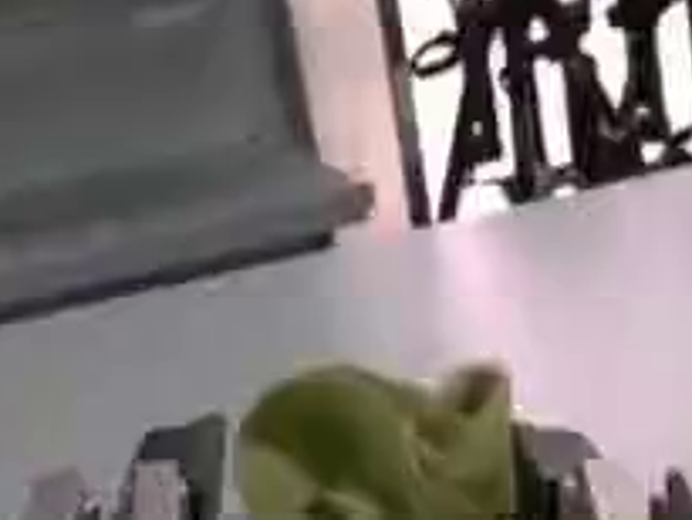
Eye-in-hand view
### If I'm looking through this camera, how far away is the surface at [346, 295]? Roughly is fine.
588 mm

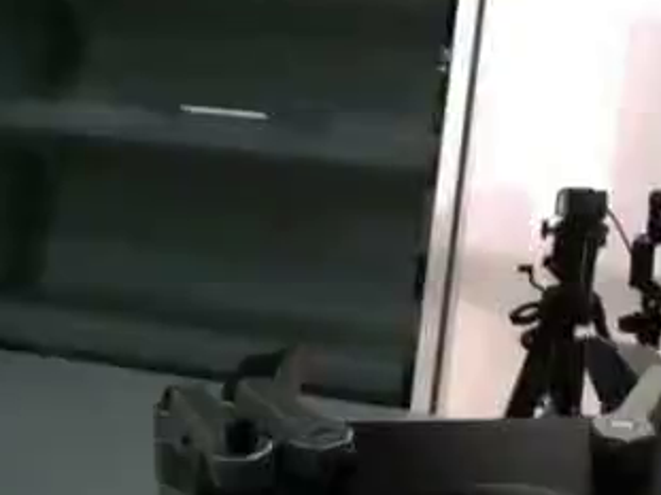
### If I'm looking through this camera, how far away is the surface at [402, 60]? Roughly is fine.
1508 mm

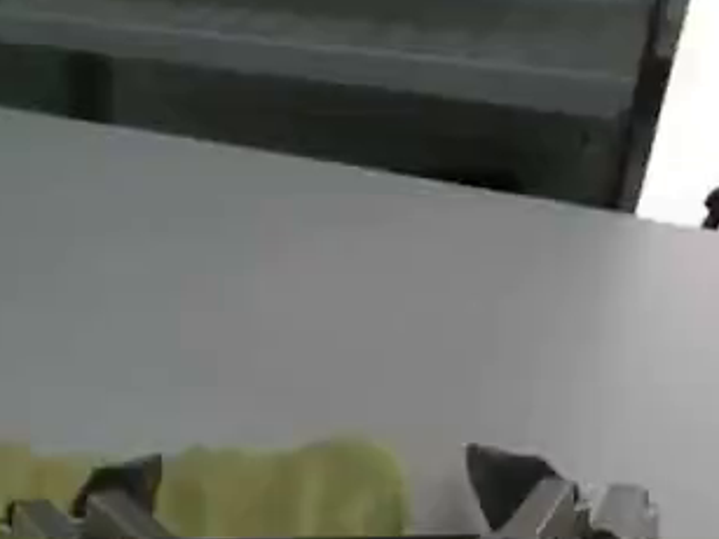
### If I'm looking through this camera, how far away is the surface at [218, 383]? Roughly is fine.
259 mm

